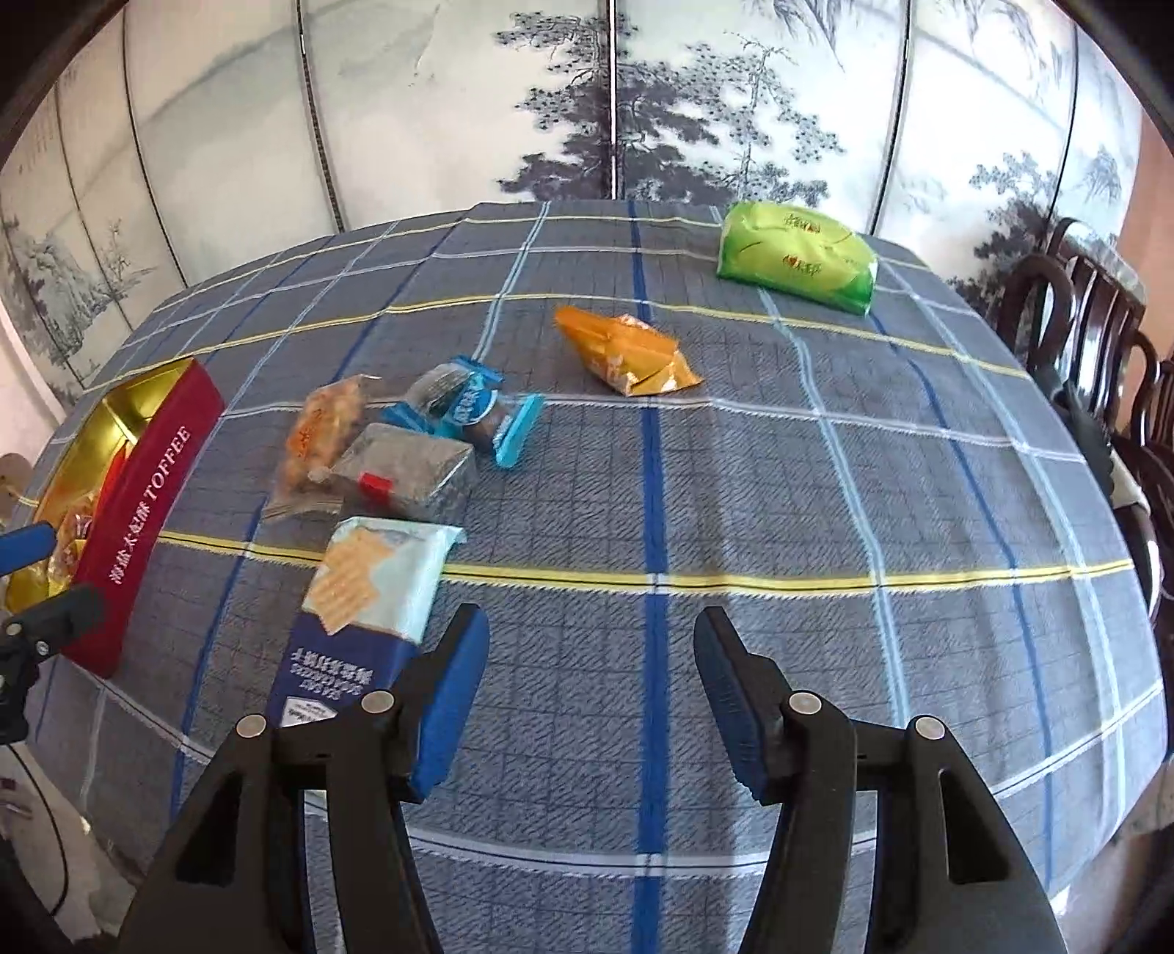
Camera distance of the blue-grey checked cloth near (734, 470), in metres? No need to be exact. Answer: Its depth is about 0.21 m.
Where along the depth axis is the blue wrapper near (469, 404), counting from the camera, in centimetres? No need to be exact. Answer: 21 cm or so.
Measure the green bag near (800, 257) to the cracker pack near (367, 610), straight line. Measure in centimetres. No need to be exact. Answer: Around 37 cm, point to point.
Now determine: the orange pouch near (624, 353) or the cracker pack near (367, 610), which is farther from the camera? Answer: Farther: the orange pouch
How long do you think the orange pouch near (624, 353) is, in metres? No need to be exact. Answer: That's around 0.09 m.
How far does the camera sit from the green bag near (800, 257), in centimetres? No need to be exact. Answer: Roughly 29 cm from the viewpoint.
